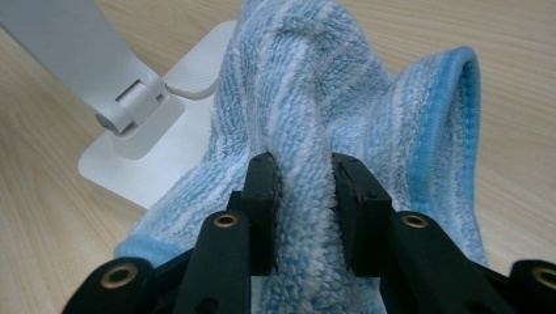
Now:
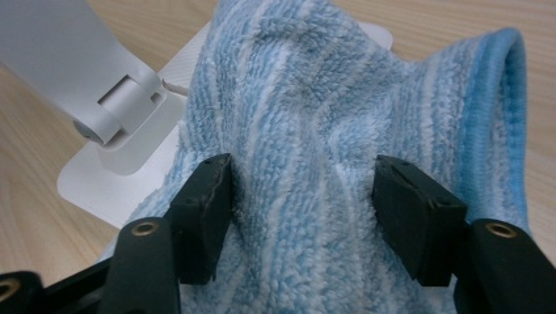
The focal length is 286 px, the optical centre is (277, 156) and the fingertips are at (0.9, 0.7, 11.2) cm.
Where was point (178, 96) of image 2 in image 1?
[178, 97]
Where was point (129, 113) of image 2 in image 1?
[139, 109]
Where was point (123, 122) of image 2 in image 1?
[134, 116]
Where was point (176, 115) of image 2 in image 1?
[176, 112]
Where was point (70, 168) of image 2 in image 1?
[86, 155]
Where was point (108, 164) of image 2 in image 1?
[120, 150]
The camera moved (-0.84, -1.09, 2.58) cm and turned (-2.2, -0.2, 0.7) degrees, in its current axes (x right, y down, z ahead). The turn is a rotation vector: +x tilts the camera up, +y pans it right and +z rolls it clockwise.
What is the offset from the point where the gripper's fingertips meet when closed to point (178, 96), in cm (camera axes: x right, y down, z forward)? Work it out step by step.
In image 1: (178, 97)
Lens distortion: small
With the camera's turn undone = (178, 97) rotated by (2.2, 0.2, -0.7) degrees = (177, 87)
Shift in y = 87 - 96 = -9 px, too small to triangulate
Estimated depth ≈ 15.2 cm
Right of the camera = (x - centre x) * depth / focal length = (178 - 277) * 15.2 / 286 = -5.3 cm
Down from the camera = (y - centre y) * depth / focal length = (96 - 156) * 15.2 / 286 = -3.2 cm
From the fingertips = (right, down, depth) - fingertips = (-5.3, -3.2, 15.2) - (0.9, 0.7, 11.2) = (-6.2, -3.9, 4.0) cm
Between the fingers? no
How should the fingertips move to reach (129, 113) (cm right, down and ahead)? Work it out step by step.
In image 1: (139, 109)
Lens distortion: small
With the camera's turn undone = (139, 109) rotated by (2.2, 0.2, -0.7) degrees = (139, 99)
Shift in y = 99 - 113 = -14 px
Pixels from centre = 99 - 156 = -57 px
Depth = (focal length * move down - pixels from centre * move ahead) / shift = (286 * (-1.09) - (-57) * 2.58) / (-14) = (-311.74 - (-147.06)) / (-14) = -164.68 / (-14) = 11.8 cm
Right of the camera = (x - centre x) * depth / focal length = (129 - 277) * 11.8 / 286 = -6.1 cm
Down from the camera = (y - centre y) * depth / focal length = (113 - 156) * 11.8 / 286 = -1.8 cm
From the fingertips = (right, down, depth) - fingertips = (-6.1, -1.8, 11.8) - (0.9, 0.7, 11.2) = (-7.0, -2.5, 0.6) cm
Between the fingers? no
